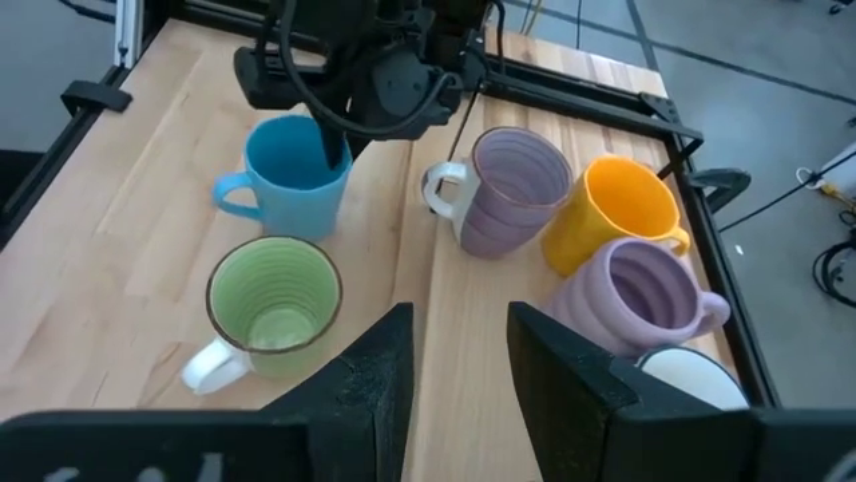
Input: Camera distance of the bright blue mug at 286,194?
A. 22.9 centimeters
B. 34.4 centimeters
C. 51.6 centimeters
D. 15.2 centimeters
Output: B.
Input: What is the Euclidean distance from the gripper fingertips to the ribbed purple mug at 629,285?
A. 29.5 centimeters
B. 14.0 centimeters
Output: A.
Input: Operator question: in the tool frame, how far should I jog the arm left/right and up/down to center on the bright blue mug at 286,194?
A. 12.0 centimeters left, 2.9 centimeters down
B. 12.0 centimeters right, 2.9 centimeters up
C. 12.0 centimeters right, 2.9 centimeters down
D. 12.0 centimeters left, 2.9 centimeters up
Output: A.
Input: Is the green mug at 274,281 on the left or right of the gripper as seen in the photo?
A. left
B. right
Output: A.
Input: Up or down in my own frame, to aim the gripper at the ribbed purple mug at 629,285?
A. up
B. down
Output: B.
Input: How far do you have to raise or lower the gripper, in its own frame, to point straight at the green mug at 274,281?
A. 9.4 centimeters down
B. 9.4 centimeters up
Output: A.
